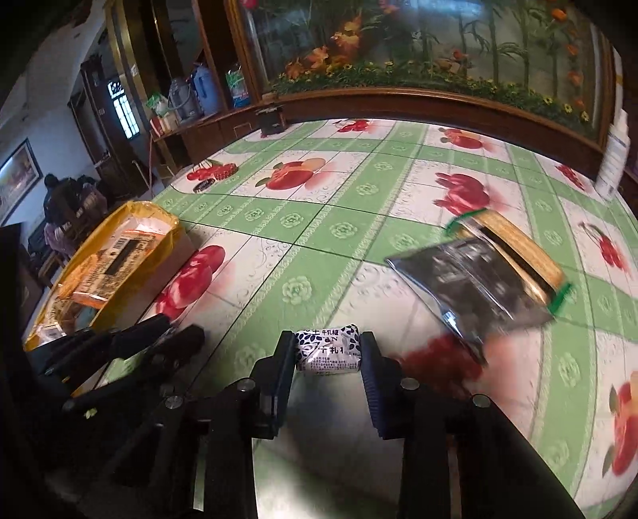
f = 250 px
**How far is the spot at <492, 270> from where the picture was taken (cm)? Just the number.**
12.2

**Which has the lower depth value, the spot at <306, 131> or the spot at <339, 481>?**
spot at <339, 481>

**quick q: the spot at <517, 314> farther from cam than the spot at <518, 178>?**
No.

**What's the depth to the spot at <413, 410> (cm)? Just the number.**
6.2

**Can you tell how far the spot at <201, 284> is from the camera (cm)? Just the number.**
18.9

